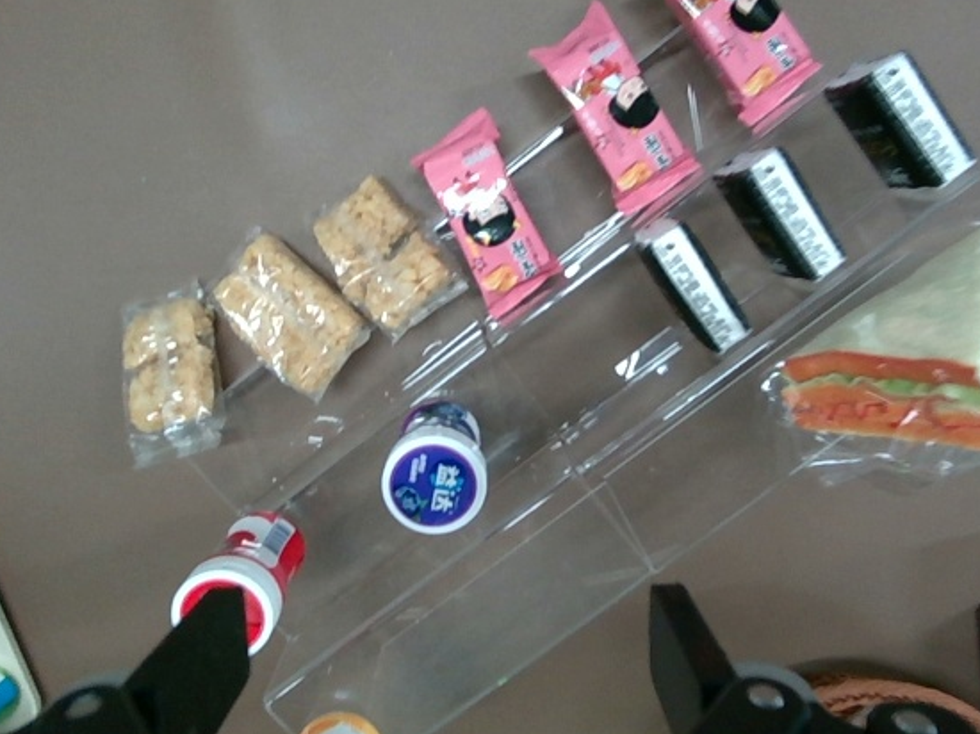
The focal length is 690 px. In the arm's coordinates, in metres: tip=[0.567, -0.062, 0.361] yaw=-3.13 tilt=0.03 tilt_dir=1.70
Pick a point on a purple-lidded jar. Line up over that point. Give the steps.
Purple-lidded jar: pixel (437, 465)
Where the gripper would land: (485, 350)
Error right in the image ≈ -0.022 m
Error up in the image ≈ -0.034 m
Image right, in the arm's axes = (cos(yaw), sin(yaw)) = (cos(-3.13), sin(-3.13)) = (-1.000, -0.012)
Image up, in the arm's axes = (-sin(yaw), cos(yaw)) = (0.012, -1.000)
Move = error right · image right + error up · image up = -0.022 · (-1.000, -0.012) + (-0.034) · (0.012, -1.000) = (0.022, 0.034) m
Target = tip + move = (0.567, -0.062) + (0.022, 0.034) = (0.589, -0.028) m
Length of the move = √(0.022² + 0.034²) = 0.040 m
Lined up before the move (within 0.02 m)? 0.040 ≥ 0.02, so no
